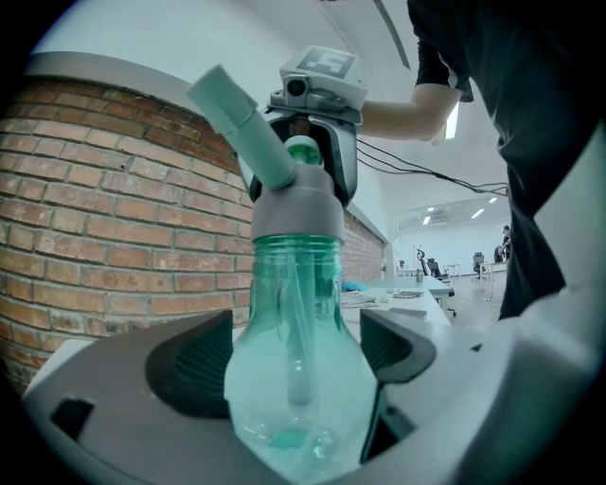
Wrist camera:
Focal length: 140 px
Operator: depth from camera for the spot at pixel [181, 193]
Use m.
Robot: 0.325 m.
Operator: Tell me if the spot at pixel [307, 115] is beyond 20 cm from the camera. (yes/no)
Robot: No.
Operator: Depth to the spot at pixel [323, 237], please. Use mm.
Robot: 81 mm.
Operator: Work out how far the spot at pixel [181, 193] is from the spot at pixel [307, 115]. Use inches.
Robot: 15.9 in.
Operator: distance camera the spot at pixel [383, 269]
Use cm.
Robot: 205.7 cm.
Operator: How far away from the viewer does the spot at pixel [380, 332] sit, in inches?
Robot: 2.4 in.
